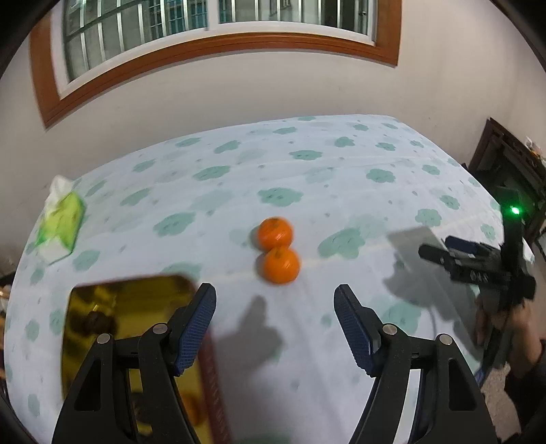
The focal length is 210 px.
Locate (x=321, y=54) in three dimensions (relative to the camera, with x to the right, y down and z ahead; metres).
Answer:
(0.177, -0.656, 0.557)

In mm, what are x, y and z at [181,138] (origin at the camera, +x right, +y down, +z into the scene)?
(-249, -248, 483)

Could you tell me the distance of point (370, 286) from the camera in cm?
21.8

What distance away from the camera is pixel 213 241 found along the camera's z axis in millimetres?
263

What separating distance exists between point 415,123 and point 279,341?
124.6 centimetres

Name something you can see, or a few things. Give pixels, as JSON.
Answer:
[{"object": "gold tin tray", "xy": [85, 341]}, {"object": "green tissue pack", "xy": [61, 221]}]

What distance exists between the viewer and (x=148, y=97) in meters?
0.514

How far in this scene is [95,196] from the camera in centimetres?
34.6

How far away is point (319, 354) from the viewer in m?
0.173

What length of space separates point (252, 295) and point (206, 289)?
11.6cm

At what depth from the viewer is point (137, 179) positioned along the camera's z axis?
37.0cm

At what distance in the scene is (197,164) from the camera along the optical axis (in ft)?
1.265

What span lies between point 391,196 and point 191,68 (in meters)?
0.693

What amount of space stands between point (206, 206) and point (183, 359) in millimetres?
266

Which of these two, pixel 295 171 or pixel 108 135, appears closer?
pixel 295 171

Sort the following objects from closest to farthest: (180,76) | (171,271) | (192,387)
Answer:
(192,387), (171,271), (180,76)

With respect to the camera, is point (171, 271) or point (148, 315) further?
point (171, 271)

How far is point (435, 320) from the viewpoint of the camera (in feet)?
0.589
